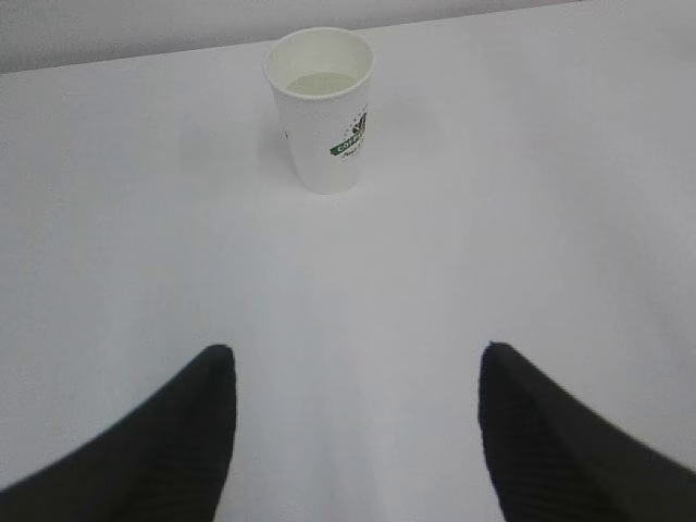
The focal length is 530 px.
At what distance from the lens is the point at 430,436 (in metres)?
0.350

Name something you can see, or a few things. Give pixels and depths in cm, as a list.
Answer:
- paper cup [321,108]: 38.7 cm

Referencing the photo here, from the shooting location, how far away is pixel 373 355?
386mm

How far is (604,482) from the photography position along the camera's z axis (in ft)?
0.232

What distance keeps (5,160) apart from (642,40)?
681 mm

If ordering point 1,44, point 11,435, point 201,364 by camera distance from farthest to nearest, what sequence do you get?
1. point 1,44
2. point 11,435
3. point 201,364

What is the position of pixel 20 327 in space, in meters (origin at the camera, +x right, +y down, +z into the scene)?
(-0.249, 0.064, 0.410)

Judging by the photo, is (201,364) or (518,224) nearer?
(201,364)

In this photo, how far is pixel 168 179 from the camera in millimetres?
500

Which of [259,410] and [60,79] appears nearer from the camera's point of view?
[259,410]

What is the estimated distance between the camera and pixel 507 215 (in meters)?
0.460

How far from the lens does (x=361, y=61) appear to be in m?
0.425

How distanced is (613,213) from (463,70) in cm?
23.1

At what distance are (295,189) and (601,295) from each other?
26.8cm

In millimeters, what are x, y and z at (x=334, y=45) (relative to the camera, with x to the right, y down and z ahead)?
(-11, -161, 437)

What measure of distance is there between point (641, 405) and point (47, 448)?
39.3 centimetres

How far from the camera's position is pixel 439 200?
0.473 metres

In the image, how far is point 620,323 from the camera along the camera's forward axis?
0.395 metres
